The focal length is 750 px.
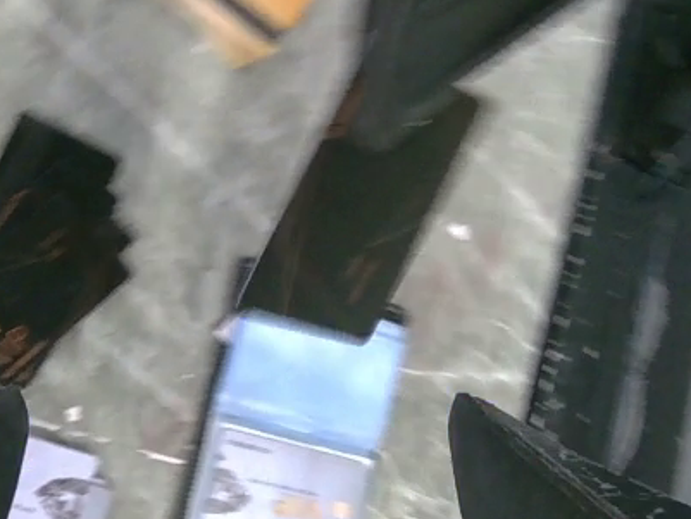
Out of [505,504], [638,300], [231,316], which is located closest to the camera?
[505,504]

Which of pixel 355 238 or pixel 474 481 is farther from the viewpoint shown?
pixel 355 238

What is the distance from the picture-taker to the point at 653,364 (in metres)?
0.504

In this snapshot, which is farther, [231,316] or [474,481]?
[231,316]

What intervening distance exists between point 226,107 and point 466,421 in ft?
0.976

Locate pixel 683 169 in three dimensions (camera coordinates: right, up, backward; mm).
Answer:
(224, 59, -530)

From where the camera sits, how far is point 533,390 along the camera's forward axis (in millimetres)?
466

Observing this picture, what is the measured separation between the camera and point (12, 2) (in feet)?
1.183

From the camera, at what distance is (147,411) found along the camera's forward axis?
0.363 metres

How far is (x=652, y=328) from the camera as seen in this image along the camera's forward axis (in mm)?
508

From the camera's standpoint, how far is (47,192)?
0.350 metres

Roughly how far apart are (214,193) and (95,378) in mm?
114

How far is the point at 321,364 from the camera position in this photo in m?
0.396

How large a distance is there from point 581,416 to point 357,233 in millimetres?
317

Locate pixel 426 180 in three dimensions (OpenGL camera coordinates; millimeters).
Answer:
(23, 23, -229)

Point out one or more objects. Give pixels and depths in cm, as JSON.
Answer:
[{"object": "card holder", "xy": [295, 445], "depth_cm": 38.5}, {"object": "thin dark credit card", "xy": [355, 221], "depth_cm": 21.6}, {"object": "grey-white card", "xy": [37, 516], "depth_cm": 32.4}]

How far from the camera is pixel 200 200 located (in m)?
0.389

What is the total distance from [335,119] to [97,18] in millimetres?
224
